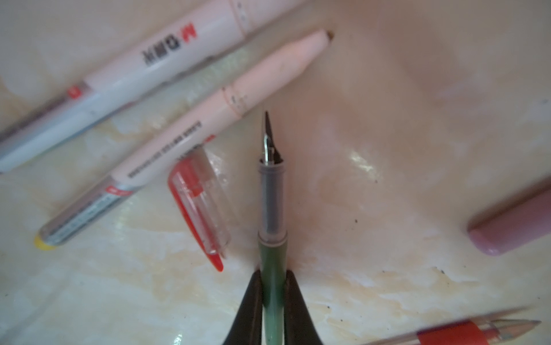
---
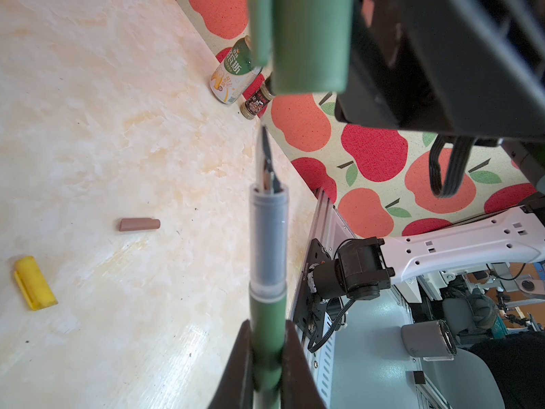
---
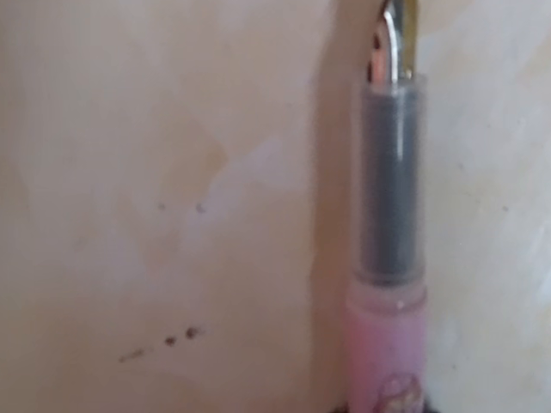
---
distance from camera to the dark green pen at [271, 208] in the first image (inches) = 2.8
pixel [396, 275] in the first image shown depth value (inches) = 3.6
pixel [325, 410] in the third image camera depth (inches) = 4.0
